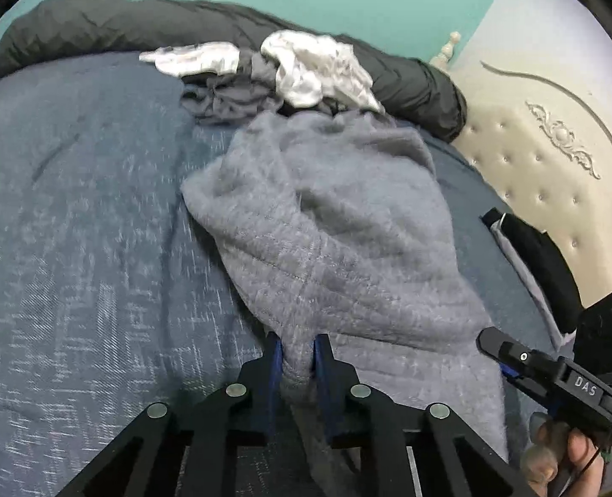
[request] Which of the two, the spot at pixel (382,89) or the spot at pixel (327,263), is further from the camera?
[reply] The spot at pixel (382,89)
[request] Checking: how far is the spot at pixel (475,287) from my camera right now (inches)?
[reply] ~12.4 inches
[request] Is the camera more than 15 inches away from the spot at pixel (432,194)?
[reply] No
